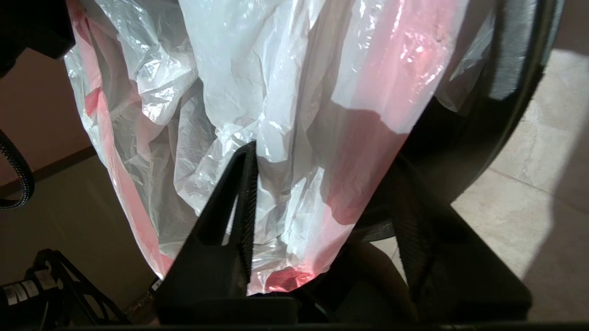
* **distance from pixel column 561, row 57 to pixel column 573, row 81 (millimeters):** 26
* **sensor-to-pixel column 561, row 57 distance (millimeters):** 273
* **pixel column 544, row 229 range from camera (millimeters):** 362
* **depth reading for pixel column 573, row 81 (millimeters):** 276
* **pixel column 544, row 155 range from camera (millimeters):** 322
